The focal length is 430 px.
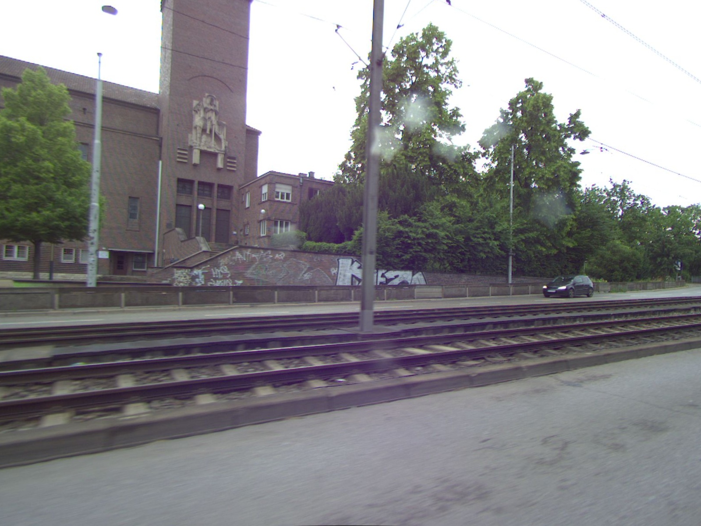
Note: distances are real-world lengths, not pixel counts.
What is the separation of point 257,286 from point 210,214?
1022 inches

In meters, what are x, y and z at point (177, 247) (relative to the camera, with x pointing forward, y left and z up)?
(34.04, 13.63, 1.22)

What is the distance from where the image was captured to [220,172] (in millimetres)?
43220

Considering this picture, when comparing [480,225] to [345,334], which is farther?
[480,225]

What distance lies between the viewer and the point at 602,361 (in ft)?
22.0

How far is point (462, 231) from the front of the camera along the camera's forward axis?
2955 cm

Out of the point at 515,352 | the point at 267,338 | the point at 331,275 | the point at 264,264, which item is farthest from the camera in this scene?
the point at 331,275

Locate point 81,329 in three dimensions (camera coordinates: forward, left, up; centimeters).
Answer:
(857, 536, -127)

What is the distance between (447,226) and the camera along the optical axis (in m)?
28.4

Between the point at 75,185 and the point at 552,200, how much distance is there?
32.6m

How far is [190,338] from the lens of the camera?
708cm

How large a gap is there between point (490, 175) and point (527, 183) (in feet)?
10.9

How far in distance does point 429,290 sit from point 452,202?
830cm

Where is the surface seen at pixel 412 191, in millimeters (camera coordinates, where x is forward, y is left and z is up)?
(28348, -4100, 4479)

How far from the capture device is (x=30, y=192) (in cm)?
2154

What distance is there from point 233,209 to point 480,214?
2518cm

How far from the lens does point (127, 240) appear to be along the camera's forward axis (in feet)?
137

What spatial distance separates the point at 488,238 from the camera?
29339mm

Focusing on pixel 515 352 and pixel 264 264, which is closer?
pixel 515 352

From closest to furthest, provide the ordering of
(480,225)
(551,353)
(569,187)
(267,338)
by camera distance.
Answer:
1. (551,353)
2. (267,338)
3. (480,225)
4. (569,187)

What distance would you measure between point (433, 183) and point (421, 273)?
27.9 feet

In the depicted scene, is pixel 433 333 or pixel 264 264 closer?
pixel 433 333

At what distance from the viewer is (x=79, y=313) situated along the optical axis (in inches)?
553
